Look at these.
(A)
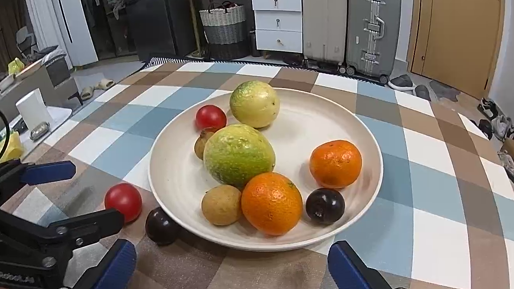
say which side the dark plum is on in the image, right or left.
Left
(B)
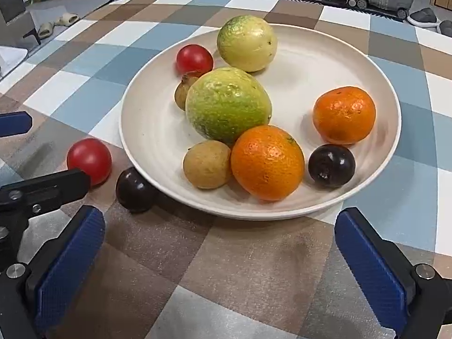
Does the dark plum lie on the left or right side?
Left
